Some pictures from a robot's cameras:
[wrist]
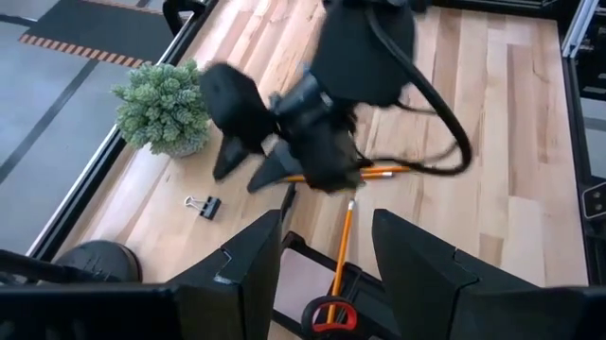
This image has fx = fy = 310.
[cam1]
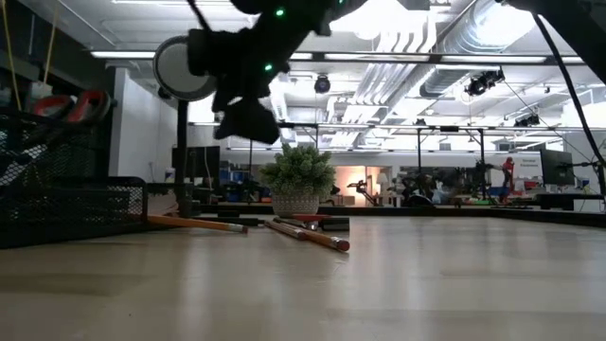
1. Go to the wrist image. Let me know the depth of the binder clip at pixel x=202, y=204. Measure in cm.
Roughly 47.2 centimetres.
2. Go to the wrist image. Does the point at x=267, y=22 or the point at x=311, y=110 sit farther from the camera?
The point at x=267, y=22, by depth.
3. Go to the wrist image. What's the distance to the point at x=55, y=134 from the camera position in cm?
166.7 centimetres, roughly.
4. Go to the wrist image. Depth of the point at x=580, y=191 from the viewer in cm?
It's 44.6 centimetres away.
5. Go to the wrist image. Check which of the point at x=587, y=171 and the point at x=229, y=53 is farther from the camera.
The point at x=229, y=53 is more distant.
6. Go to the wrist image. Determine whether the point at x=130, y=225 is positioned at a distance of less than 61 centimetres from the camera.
Yes
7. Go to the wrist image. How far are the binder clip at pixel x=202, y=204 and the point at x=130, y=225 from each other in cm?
Close to 11.3 centimetres.
